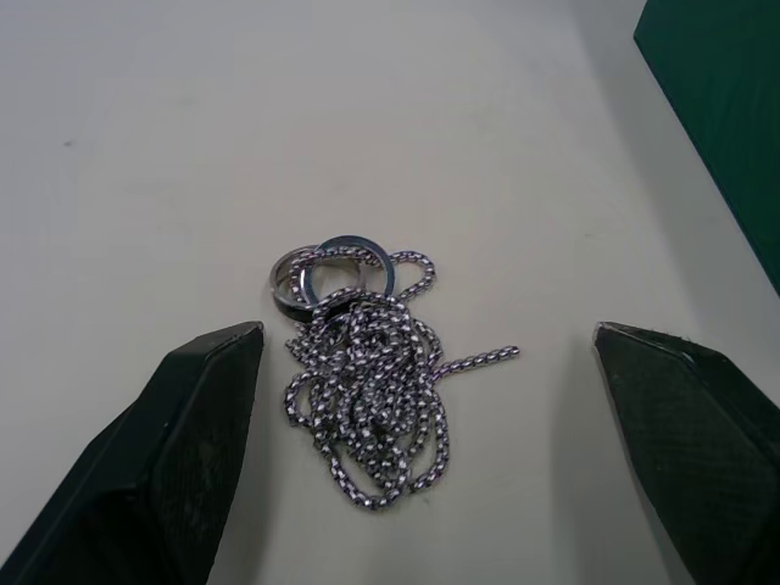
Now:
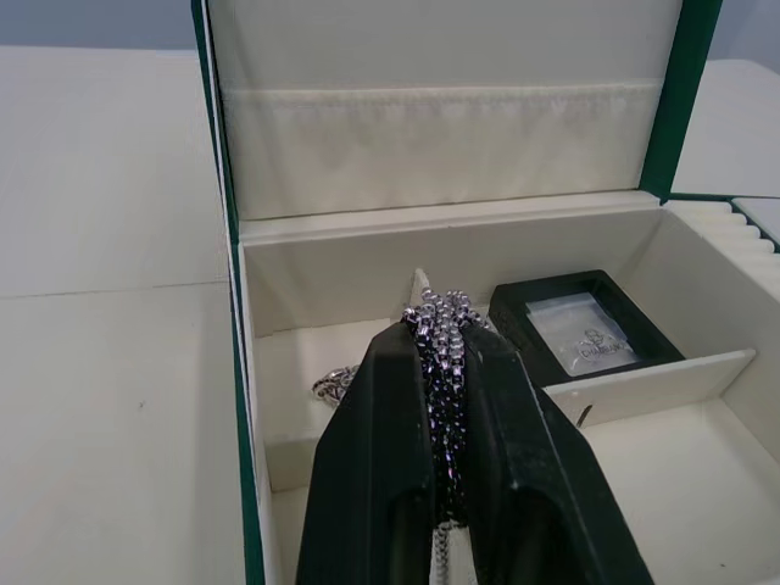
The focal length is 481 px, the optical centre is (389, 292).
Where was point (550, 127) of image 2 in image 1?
out of view
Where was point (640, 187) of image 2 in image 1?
out of view
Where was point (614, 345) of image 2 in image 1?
out of view
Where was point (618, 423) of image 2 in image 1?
out of view
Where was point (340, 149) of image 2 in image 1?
out of view
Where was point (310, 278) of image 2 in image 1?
out of view
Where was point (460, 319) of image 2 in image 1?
on the gripper
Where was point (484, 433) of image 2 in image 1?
on the gripper
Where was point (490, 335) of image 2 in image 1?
on the gripper
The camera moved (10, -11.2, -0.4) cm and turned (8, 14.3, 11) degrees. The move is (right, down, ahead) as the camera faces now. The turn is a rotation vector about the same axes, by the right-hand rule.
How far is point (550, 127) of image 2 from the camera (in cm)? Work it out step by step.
Same point in image 1: out of view, so can't triangulate
Estimated depth: about 23.3 cm
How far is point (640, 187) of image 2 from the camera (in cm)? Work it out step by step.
Same point in image 1: out of view, so can't triangulate
Estimated depth: about 26.2 cm
